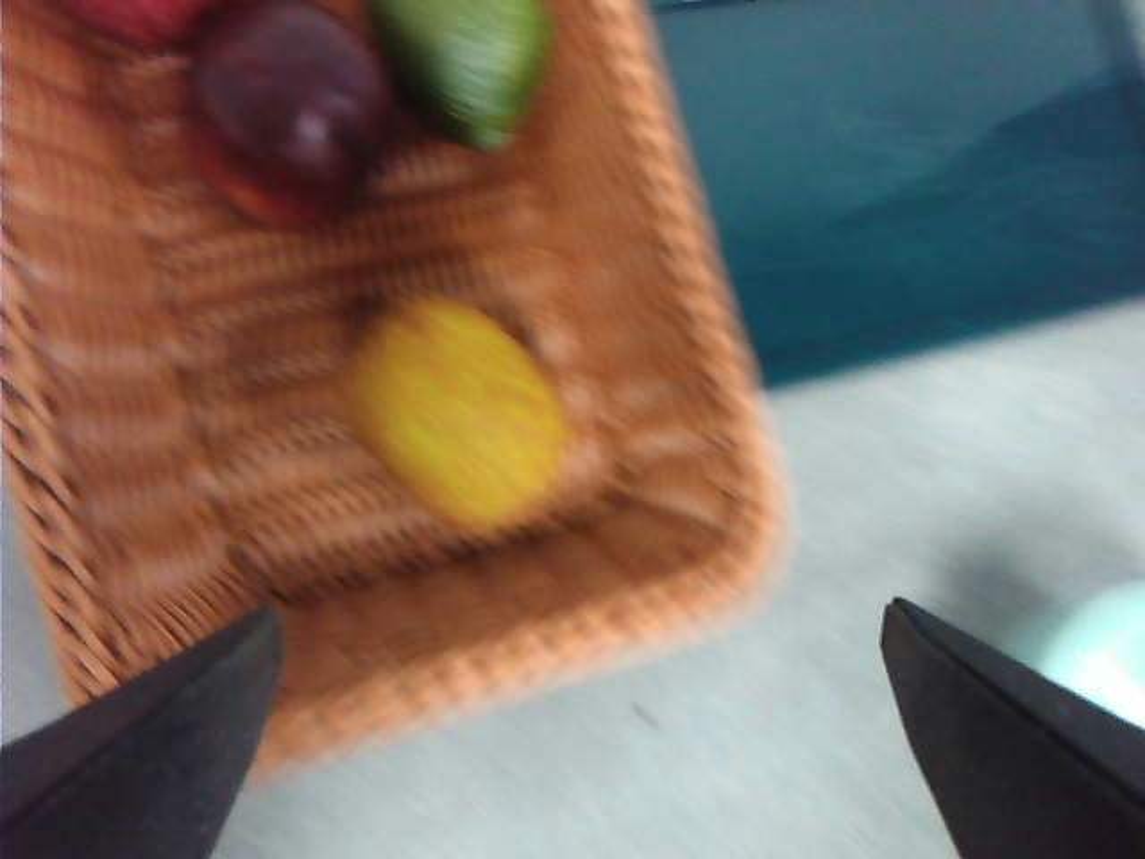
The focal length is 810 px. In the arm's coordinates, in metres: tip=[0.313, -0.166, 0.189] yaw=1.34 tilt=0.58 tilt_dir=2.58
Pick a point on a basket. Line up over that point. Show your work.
Basket: at (576, 618)
Where the gripper would land: (508, 608)
Offset right in the picture ≈ 0.017 m
Offset up in the picture ≈ -0.003 m
Picture right, in the arm's axes = (cos(yaw), sin(yaw)) = (cos(1.34), sin(1.34)) = (0.229, 0.973)
Picture up, in the arm's axes = (-sin(yaw), cos(yaw)) = (-0.973, 0.229)
Move = offset right × picture right + offset up × picture up = 0.017 × (0.229, 0.973) + (-0.003) × (-0.973, 0.229) = (0.007, 0.016) m
Goal = tip + move = (0.313, -0.166) + (0.007, 0.016) = (0.320, -0.150) m
Distance to move = √(0.007² + 0.016²) = 0.017 m
Lined up before moving (within 0.02 m)? 0.017 < 0.02, so yes
